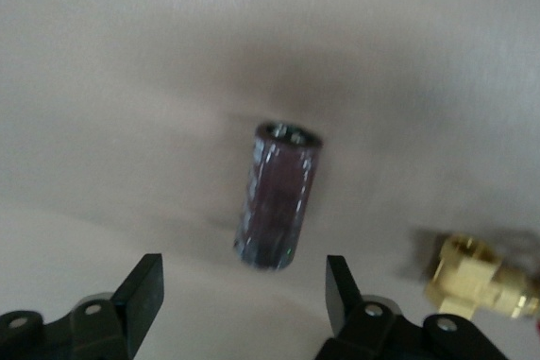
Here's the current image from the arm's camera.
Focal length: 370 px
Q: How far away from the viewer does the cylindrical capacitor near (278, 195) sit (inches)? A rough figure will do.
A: approx. 6 in
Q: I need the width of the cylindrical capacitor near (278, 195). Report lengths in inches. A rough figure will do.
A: approx. 1 in
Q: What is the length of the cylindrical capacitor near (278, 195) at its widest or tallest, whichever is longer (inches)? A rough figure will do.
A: approx. 3 in
